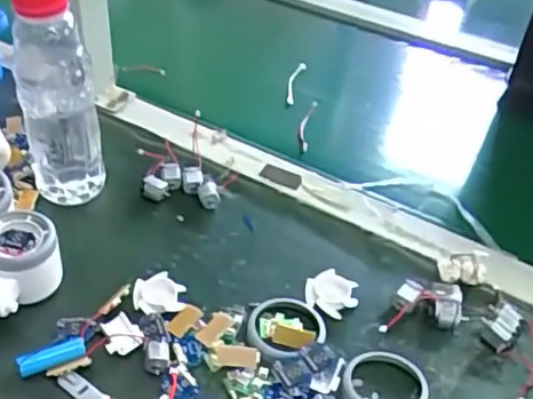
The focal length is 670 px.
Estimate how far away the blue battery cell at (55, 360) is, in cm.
48.6
